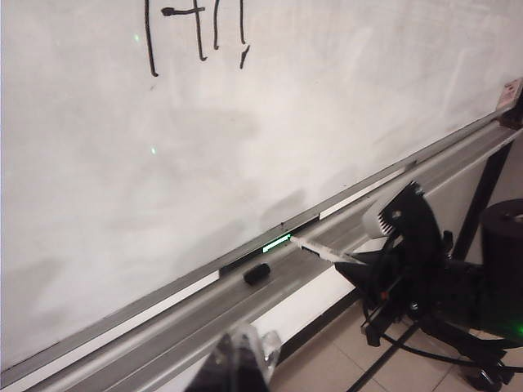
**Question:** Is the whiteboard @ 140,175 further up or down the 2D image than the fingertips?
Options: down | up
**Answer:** up

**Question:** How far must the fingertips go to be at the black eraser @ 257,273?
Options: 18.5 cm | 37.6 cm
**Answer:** 37.6 cm

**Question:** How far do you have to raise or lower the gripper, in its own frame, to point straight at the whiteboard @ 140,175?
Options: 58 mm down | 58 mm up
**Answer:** 58 mm down

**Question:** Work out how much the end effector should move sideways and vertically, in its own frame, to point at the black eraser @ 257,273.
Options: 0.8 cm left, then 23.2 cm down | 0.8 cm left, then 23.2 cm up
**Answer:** 0.8 cm left, then 23.2 cm down

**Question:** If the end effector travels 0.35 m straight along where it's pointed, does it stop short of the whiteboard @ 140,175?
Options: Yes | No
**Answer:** No

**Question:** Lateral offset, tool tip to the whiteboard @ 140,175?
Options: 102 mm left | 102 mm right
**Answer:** 102 mm left

